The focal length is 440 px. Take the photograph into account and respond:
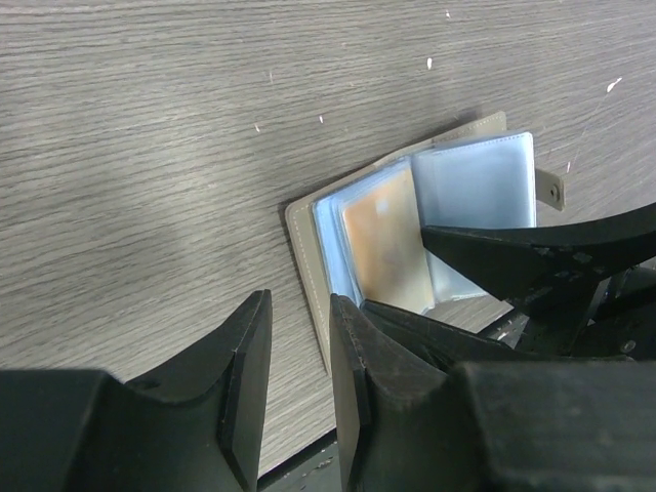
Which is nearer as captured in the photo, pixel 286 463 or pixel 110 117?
pixel 110 117

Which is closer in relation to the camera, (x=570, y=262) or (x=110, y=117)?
(x=110, y=117)

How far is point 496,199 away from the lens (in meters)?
0.246

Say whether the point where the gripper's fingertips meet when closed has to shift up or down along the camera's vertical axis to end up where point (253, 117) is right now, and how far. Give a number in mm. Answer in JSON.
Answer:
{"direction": "up", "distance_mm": 74}

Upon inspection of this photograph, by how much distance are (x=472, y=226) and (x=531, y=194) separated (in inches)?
1.37

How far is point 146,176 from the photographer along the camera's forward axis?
166 millimetres

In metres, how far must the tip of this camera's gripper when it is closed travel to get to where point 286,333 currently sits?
0.078

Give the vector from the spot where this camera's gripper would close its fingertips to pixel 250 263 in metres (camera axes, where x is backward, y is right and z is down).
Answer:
(-0.052, -0.025, -0.011)

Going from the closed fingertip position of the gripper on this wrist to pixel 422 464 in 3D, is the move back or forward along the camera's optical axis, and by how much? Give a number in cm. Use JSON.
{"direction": "back", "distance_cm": 10.0}

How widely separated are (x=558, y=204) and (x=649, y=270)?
8.9cm

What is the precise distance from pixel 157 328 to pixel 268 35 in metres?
0.131

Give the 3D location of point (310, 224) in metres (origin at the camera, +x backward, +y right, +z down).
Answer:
(-0.216, -0.009, -0.010)

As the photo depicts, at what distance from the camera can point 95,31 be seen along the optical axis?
0.480 ft

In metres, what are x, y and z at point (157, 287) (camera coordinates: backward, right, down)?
(-0.176, -0.070, 0.017)

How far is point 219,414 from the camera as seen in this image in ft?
0.214

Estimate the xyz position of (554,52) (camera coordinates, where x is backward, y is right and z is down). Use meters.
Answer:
(-0.320, 0.160, -0.137)

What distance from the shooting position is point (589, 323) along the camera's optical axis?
20.4 cm

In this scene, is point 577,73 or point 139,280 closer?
point 139,280

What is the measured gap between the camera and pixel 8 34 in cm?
13.2

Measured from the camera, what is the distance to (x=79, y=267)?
6.18 inches

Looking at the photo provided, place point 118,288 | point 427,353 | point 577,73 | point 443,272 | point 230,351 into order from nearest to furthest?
point 230,351 → point 118,288 → point 427,353 → point 443,272 → point 577,73

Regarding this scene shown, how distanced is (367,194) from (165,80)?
109mm

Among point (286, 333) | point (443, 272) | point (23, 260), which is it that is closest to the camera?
point (23, 260)

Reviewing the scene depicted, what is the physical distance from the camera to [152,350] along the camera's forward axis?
18.0 cm

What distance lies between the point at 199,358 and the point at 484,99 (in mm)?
258

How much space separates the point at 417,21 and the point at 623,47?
0.255 m

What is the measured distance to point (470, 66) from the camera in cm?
26.8
